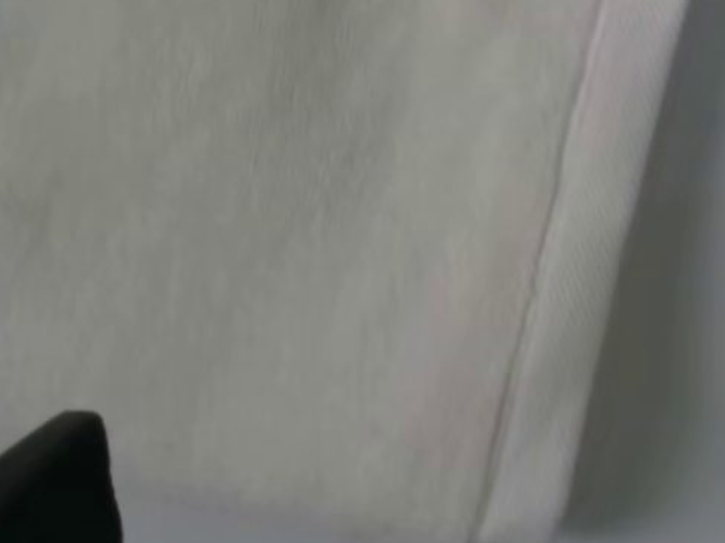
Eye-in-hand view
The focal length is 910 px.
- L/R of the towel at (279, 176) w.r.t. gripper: left
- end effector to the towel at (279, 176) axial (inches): 4.5
